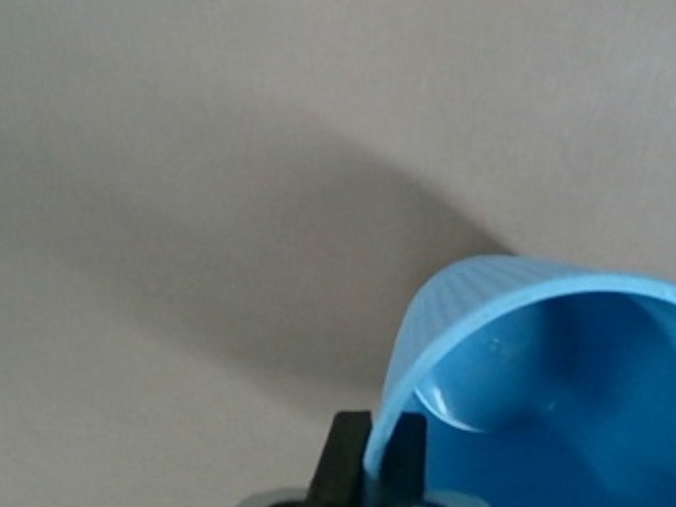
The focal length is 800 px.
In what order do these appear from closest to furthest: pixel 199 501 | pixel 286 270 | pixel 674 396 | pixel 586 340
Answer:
pixel 674 396 < pixel 586 340 < pixel 286 270 < pixel 199 501

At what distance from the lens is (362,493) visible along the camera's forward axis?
14.1cm

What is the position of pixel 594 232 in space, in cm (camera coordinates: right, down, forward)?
(8.0, -0.6, 24.3)

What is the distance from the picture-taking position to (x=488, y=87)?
0.772 feet

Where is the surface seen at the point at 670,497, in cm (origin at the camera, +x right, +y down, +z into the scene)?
(7.4, 5.4, 17.6)

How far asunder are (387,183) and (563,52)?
0.217 ft

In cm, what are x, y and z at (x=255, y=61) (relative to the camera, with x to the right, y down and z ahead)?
(-2.4, -5.8, 23.9)

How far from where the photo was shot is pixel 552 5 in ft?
0.748

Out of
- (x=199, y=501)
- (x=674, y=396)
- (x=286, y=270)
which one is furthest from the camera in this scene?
(x=199, y=501)

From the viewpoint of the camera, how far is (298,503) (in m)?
0.127

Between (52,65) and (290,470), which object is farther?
(290,470)

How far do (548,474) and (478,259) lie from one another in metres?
0.063

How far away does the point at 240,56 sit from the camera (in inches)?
9.41

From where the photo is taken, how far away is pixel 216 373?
263 millimetres

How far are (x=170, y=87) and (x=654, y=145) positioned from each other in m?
0.148

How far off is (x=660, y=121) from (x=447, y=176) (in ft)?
0.221

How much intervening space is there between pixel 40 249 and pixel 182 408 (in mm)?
67

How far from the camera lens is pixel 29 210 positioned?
10.04 inches

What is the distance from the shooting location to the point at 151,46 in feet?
0.789

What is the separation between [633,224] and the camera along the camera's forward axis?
9.51 inches

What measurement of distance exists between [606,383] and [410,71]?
106mm

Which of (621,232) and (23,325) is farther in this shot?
(23,325)

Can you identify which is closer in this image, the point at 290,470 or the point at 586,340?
the point at 586,340
